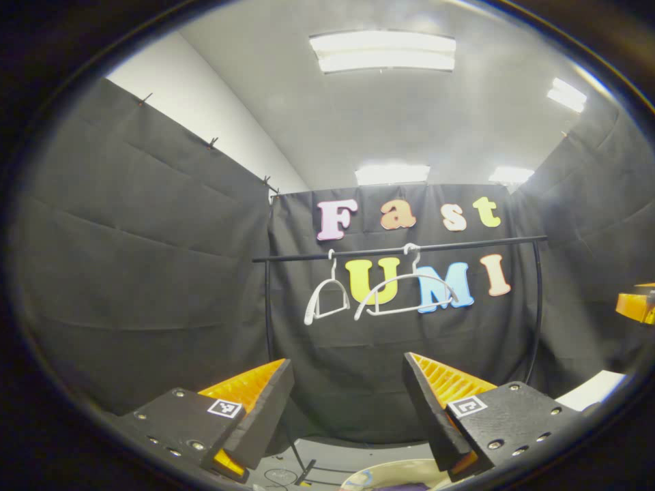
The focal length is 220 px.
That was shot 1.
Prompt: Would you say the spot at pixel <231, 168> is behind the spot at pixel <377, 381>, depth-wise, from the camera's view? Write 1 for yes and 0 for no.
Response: 1

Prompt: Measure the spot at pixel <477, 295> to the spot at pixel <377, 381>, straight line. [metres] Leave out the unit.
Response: 0.78

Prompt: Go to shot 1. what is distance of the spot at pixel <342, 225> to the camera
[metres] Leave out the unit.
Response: 1.44

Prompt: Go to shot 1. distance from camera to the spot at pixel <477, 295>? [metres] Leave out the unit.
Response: 0.99

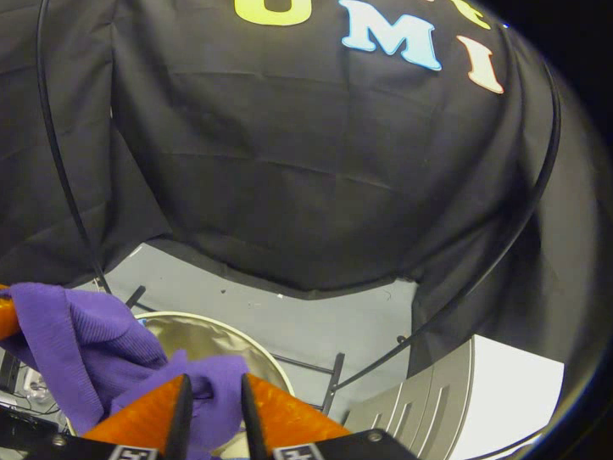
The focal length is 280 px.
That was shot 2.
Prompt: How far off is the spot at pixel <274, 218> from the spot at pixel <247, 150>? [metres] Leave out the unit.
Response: 0.32

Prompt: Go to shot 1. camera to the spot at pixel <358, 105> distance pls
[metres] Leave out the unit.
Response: 1.90

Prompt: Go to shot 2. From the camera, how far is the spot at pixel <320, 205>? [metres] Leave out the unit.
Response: 1.04

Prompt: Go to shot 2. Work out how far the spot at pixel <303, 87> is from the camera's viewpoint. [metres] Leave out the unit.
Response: 0.78

